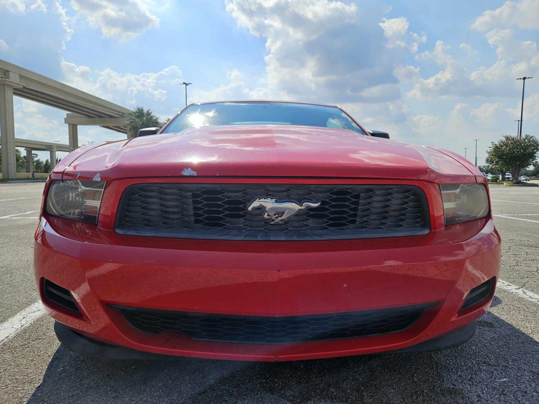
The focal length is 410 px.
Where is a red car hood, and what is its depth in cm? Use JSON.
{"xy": [264, 154], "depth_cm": 165.0}
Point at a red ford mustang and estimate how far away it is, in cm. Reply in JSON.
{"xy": [263, 240], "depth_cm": 153.9}
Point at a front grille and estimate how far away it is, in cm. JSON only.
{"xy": [273, 325], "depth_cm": 153.1}
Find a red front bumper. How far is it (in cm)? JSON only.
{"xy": [263, 283], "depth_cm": 144.0}
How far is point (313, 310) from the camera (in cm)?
146.2
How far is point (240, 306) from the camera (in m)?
1.455
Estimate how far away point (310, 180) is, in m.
1.579
